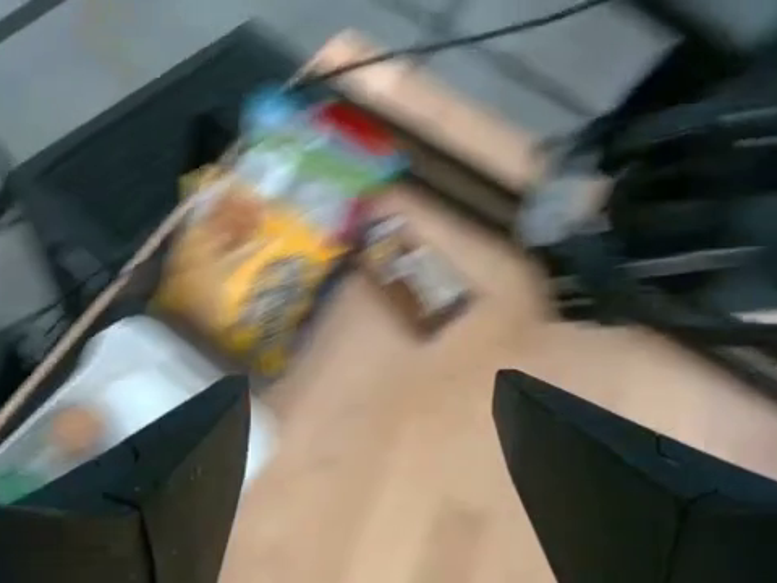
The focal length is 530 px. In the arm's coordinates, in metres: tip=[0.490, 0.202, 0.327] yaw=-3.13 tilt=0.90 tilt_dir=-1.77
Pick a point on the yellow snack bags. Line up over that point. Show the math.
Yellow snack bags: pixel (259, 251)
Going straight down, the gripper lands at: (220, 539)
Gap right in the picture ≈ 0.001 m
Gap up in the picture ≈ 0.182 m
Picture right, in the arm's axes = (cos(yaw), sin(yaw)) = (cos(-3.13), sin(-3.13)) = (-1.000, -0.012)
Picture up, in the arm's axes = (-sin(yaw), cos(yaw)) = (0.012, -1.000)
Move = gap right * picture right + gap up * picture up = 0.001 * (-1.000, -0.012) + 0.182 * (0.012, -1.000) = (0.001, -0.182) m
Target = tip + move = (0.490, 0.202) + (0.001, -0.182) = (0.491, 0.020) m
Distance to move = sqrt(0.001^2 + (-0.182)^2) = 0.182 m
Lined up already (within 0.02 m)? 0.182 >= 0.02, so no
